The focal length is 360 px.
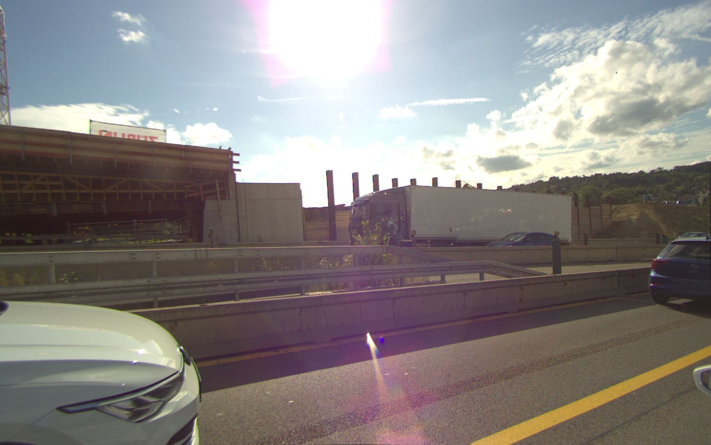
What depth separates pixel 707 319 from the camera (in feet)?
21.4

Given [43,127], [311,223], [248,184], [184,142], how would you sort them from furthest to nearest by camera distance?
[311,223] > [248,184] > [184,142] > [43,127]

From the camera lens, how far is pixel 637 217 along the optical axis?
4712 centimetres

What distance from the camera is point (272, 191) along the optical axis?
24907 millimetres

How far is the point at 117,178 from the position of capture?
23039mm

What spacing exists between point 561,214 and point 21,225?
37.1m

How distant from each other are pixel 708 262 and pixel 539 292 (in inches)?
116

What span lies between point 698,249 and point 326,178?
21.3 metres

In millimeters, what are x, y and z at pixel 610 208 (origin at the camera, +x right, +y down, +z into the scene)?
(38134, -2356, 55152)

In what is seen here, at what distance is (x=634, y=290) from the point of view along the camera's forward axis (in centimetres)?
911

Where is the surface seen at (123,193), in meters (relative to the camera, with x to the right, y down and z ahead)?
(-15.08, -1.94, 23.44)

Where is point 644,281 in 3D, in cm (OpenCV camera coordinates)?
(597, 112, 760)

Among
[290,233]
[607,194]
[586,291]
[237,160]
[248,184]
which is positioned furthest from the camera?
[607,194]

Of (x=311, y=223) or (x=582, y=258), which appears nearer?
(x=582, y=258)

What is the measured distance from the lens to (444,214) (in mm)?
22098

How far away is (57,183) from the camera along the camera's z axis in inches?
847

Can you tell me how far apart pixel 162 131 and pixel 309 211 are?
1405cm

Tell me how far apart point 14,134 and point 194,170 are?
8.11 m

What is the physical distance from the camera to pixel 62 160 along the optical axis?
18812 mm

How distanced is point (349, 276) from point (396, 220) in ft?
43.5

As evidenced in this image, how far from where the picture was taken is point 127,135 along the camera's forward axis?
19.5 metres

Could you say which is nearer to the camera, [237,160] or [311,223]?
[237,160]

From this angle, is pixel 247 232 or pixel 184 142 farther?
pixel 247 232
